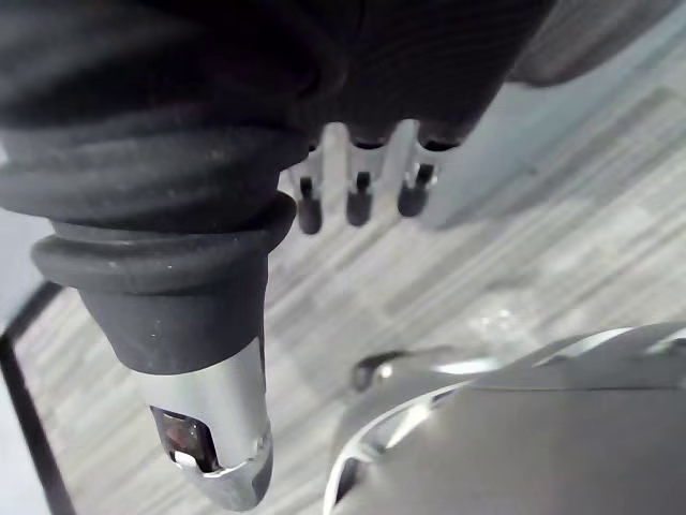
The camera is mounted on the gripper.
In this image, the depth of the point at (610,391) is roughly 7.3 inches.
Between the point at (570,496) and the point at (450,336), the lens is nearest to the point at (570,496).
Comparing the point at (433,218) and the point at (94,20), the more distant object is the point at (433,218).
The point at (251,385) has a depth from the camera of 2.9 inches.
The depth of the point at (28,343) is 37.5 inches.
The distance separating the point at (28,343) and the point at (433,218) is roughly 46.6 inches.
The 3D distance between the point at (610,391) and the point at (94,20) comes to 10.2 inches.
